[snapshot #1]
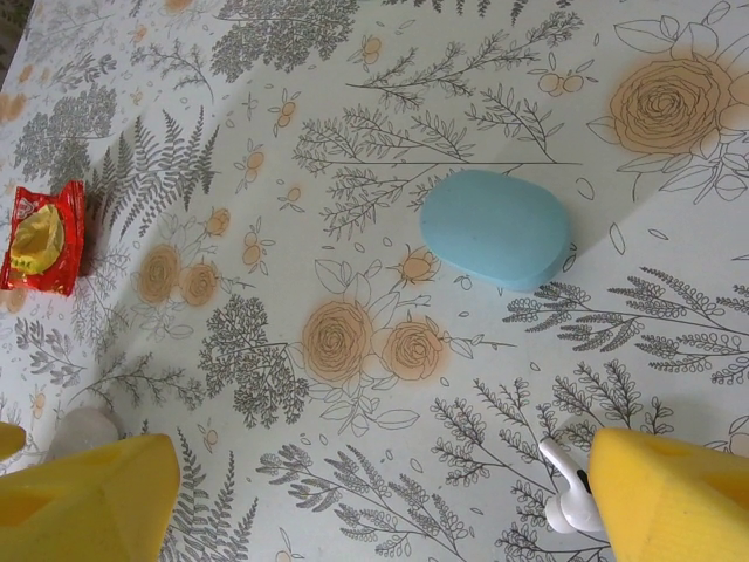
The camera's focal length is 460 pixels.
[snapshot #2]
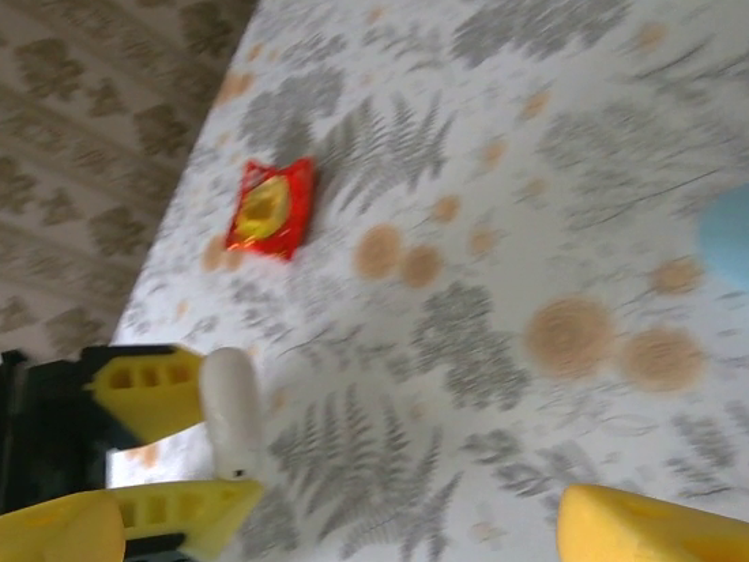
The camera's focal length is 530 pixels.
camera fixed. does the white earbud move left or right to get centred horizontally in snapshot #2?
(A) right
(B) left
A
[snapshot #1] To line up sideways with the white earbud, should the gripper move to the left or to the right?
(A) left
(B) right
B
